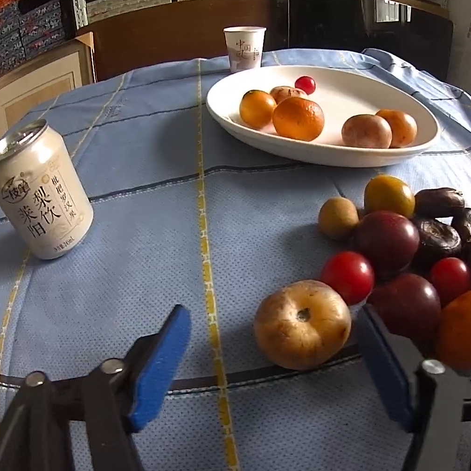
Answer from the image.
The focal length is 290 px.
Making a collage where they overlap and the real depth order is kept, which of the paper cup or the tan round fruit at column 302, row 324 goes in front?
the tan round fruit

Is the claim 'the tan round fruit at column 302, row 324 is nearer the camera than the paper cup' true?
yes

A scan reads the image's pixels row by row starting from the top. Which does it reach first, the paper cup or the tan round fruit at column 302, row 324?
the paper cup

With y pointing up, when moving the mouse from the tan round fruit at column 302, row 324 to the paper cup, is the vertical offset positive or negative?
positive

